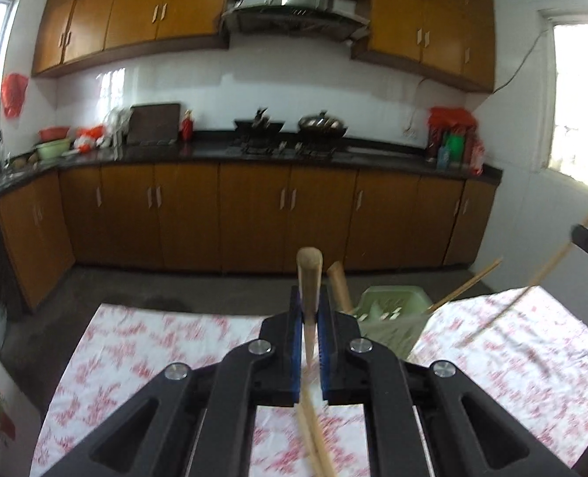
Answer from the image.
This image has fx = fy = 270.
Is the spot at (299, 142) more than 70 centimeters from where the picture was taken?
Yes.
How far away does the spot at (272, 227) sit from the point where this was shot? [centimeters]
Roughly 152.4 centimeters.
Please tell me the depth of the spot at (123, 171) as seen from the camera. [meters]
Roughly 1.271 meters.
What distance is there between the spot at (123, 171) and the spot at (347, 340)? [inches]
Roughly 62.7 inches.
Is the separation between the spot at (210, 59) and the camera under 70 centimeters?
No.
